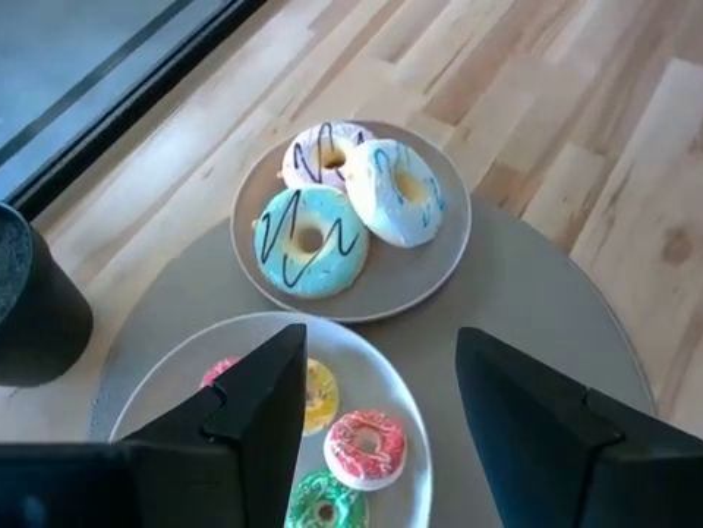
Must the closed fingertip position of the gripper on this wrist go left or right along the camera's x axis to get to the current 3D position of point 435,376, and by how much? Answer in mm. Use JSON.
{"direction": "right", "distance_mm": 49}

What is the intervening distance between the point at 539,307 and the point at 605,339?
0.048 metres

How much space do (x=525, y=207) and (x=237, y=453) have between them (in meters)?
0.369

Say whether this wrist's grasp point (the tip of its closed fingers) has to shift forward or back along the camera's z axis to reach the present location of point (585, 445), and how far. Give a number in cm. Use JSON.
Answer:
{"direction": "back", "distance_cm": 4.8}

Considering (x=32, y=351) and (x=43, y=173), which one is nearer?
(x=32, y=351)

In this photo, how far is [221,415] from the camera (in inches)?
2.52

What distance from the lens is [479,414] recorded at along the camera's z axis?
0.093m

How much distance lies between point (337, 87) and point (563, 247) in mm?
261

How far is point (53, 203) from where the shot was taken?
1.423ft

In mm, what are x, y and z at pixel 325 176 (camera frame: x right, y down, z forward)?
(-20, -68, 369)

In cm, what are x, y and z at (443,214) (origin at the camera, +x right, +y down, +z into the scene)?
(7.0, -3.8, 36.5)

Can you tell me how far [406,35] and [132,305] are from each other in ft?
1.239

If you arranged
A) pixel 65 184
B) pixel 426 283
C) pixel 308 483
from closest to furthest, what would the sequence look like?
pixel 308 483 < pixel 426 283 < pixel 65 184

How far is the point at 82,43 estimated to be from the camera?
7.065 feet

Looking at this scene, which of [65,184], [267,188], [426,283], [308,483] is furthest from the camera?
[65,184]

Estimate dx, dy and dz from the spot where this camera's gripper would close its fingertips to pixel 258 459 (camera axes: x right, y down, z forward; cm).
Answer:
(-2.2, 0.6, -4.6)

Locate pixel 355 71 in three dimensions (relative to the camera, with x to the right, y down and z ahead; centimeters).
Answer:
(0.3, -19.4, 47.7)

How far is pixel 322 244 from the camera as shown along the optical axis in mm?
339

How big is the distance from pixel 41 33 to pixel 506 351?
2817 millimetres

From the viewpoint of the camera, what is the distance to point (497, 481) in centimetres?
8.6

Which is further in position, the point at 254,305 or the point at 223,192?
the point at 223,192

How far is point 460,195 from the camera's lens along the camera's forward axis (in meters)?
0.374

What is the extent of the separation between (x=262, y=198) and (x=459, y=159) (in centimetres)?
17.2

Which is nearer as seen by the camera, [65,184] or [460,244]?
[460,244]

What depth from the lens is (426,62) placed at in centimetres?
47.5

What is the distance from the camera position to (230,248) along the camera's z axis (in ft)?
1.281

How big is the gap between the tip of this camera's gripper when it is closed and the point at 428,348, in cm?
23.4
